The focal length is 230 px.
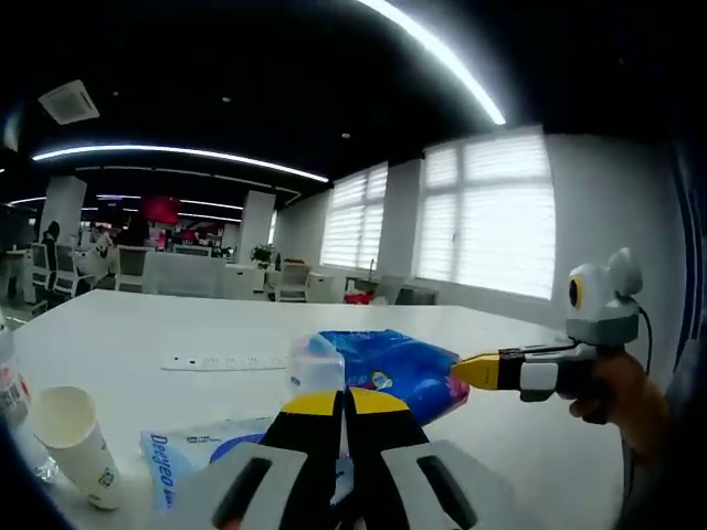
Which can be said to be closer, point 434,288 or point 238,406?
point 238,406

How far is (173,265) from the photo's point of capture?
41.33 inches

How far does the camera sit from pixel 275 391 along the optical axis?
0.309 metres

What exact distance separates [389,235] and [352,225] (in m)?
0.932

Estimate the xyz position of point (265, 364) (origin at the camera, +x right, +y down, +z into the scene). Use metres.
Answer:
(-0.156, 0.155, 0.391)

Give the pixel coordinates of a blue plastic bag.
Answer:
(393, 370)

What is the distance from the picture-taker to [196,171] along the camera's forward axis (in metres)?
3.552

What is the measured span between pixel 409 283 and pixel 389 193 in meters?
1.356

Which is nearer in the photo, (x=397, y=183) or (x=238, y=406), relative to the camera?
(x=238, y=406)

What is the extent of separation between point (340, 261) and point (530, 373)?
390.7 cm

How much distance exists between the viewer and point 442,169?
2.478m

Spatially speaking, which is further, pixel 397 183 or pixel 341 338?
pixel 397 183

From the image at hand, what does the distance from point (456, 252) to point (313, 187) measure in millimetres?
3677

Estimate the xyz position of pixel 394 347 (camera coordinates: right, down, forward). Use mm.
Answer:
(37, 56, 188)

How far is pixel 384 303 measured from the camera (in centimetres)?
235.1

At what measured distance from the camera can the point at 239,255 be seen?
180.85 inches

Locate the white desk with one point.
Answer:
[166, 326]

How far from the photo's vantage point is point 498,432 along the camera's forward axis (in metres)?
0.227

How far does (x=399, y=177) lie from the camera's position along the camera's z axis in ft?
9.941
